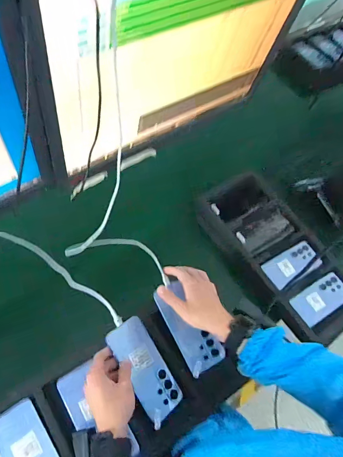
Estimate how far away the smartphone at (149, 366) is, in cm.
55.4
